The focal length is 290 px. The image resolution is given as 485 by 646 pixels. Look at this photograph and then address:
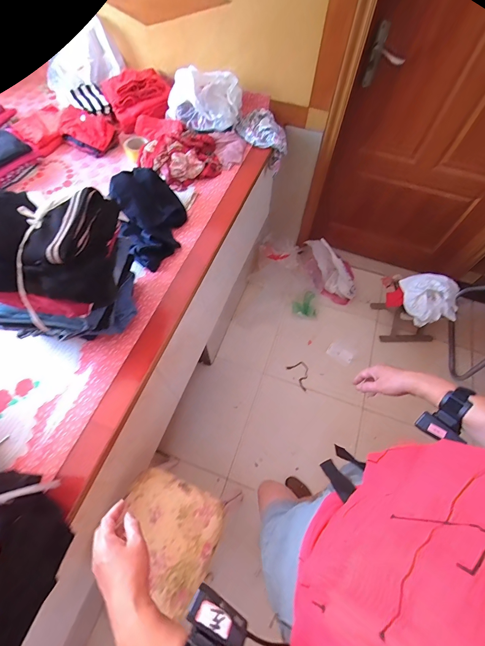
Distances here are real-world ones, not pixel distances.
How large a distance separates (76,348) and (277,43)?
1220 mm

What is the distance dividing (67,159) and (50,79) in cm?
43.1

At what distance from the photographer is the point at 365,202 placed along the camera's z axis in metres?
1.463

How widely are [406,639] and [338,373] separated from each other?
1367 mm

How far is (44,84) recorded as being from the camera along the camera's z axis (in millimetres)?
1244

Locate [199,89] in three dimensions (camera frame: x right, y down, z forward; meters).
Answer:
(-0.151, -0.818, 1.026)

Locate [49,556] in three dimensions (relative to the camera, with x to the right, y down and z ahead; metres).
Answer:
(-0.336, 0.407, 0.510)

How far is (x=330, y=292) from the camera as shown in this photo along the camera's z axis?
161.0cm

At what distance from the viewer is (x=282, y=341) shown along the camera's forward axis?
1543mm

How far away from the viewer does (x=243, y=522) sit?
116.6 centimetres

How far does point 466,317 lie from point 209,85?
5.273ft

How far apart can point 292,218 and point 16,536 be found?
5.070ft

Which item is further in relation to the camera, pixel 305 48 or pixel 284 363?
pixel 284 363

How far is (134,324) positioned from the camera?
0.773 meters

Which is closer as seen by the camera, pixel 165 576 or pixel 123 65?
pixel 165 576

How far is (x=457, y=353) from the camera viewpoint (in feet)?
5.055

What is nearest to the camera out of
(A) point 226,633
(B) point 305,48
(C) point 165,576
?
(A) point 226,633

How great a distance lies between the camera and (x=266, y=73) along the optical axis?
1123 millimetres

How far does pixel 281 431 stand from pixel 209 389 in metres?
0.391

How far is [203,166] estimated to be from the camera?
1.020 meters

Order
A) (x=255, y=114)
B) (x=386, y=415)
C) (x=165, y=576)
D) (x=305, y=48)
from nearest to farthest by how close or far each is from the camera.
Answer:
(x=165, y=576), (x=305, y=48), (x=255, y=114), (x=386, y=415)

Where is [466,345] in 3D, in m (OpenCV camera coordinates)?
(1.170, 0.120, 1.532)

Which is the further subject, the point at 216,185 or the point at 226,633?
the point at 216,185
